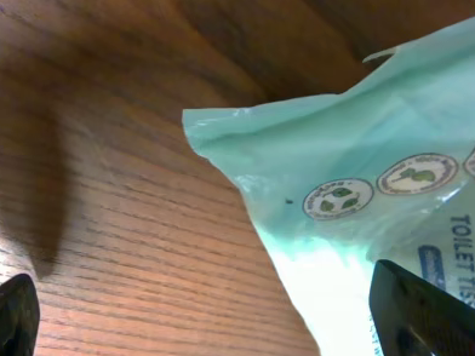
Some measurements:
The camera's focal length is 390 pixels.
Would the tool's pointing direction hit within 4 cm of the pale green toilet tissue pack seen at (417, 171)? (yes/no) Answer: no
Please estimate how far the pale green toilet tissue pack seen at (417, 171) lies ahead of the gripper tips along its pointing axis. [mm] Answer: About 13 mm, forward only.
